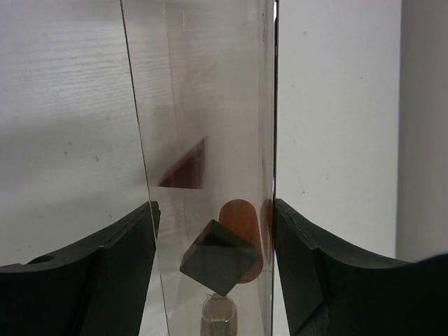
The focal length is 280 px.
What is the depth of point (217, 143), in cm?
13.4
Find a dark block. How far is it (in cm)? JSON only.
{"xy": [220, 257], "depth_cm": 14.1}
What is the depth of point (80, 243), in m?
0.090
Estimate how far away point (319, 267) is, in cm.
7.4
